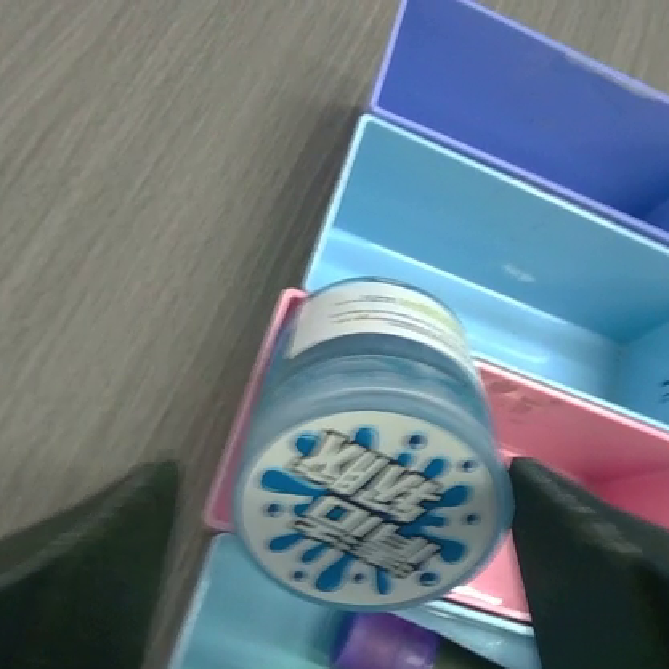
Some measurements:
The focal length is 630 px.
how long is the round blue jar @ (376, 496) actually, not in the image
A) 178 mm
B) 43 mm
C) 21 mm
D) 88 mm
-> D
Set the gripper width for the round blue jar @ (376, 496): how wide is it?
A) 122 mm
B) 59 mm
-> B
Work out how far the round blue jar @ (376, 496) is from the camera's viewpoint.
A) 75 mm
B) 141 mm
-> B
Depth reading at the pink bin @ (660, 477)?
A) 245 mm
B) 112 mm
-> A
